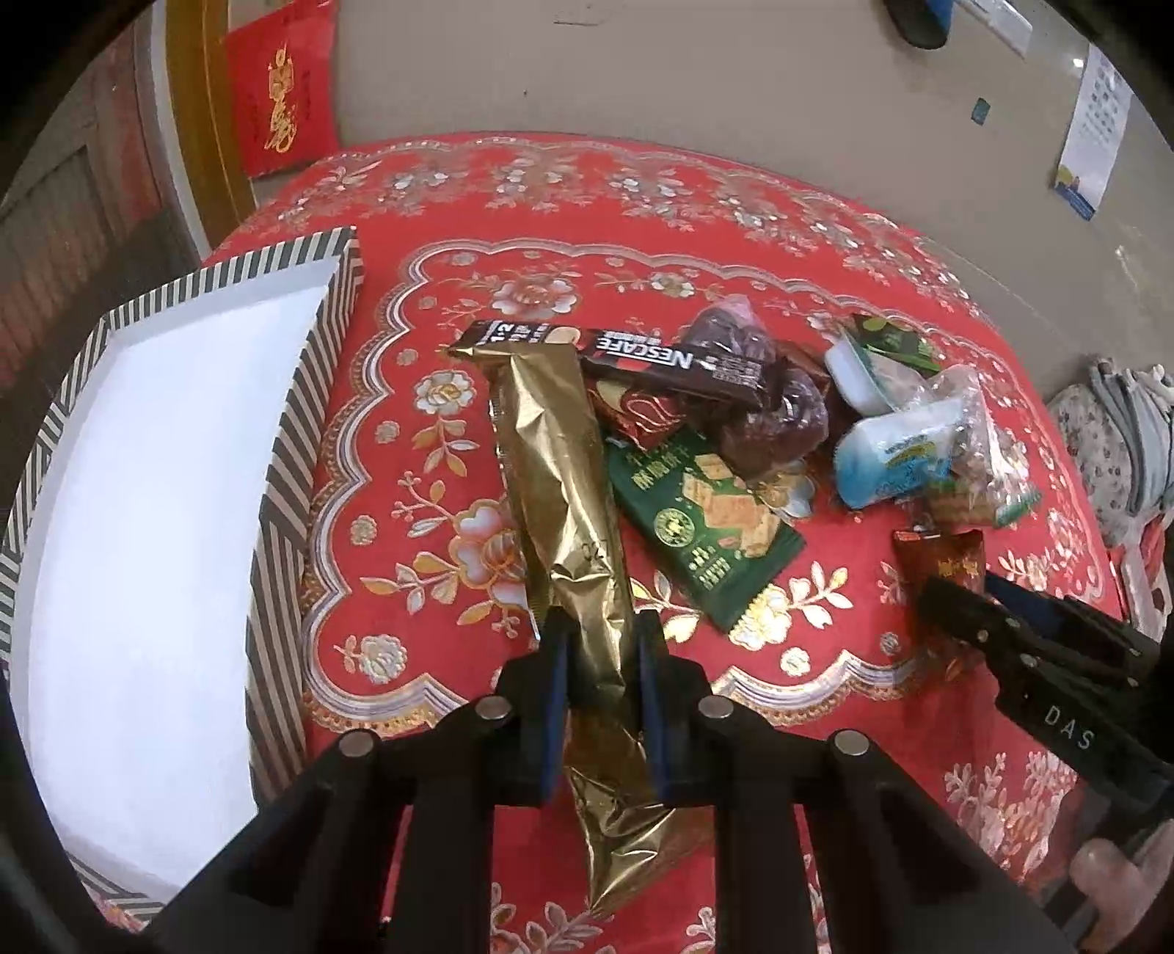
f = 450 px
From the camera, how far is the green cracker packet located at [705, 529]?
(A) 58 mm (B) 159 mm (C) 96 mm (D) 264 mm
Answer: (B) 159 mm
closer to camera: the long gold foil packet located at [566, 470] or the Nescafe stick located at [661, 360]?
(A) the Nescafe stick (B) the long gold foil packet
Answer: (B) the long gold foil packet
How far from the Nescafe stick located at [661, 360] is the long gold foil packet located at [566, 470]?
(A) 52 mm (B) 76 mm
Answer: (B) 76 mm
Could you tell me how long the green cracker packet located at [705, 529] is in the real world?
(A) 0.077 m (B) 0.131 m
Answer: (A) 0.077 m
